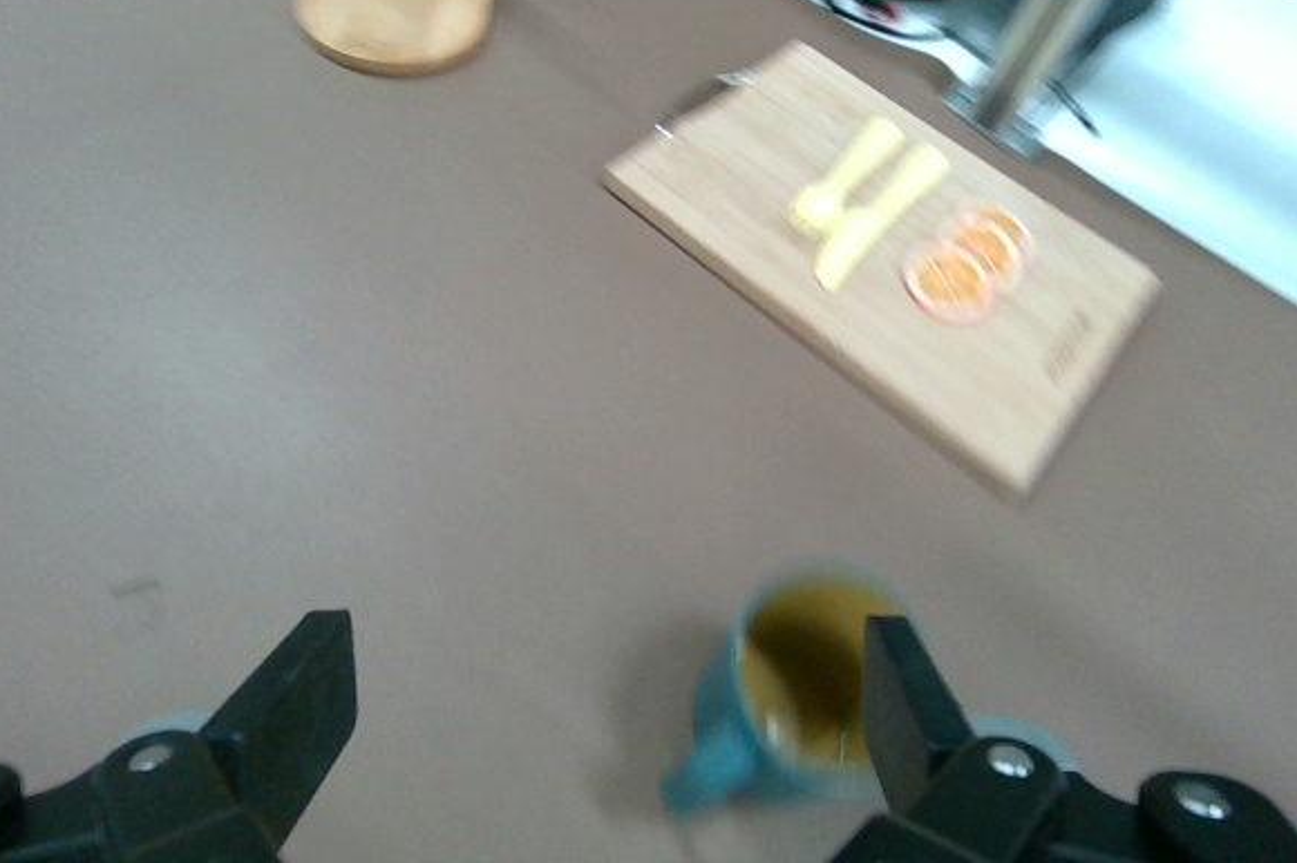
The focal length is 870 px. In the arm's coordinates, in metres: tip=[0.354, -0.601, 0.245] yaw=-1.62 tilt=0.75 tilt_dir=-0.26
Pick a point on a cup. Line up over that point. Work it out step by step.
Cup: pixel (781, 694)
Going straight down, the gripper lands at: (533, 836)
Error right in the image ≈ 0.110 m
Error up in the image ≈ 0.057 m
Image right, in the arm's axes = (cos(yaw), sin(yaw)) = (cos(-1.62), sin(-1.62)) = (-0.049, -0.999)
Image up, in the arm's axes = (-sin(yaw), cos(yaw)) = (0.999, -0.049)
Move = error right * image right + error up * image up = 0.110 * (-0.049, -0.999) + 0.057 * (0.999, -0.049) = (0.052, -0.113) m
Target = tip + move = (0.354, -0.601) + (0.052, -0.113) = (0.406, -0.714) m
Length of the move = sqrt(0.052^2 + (-0.113)^2) = 0.124 m
Already lined up (within 0.02 m)? 0.124 >= 0.02, so no
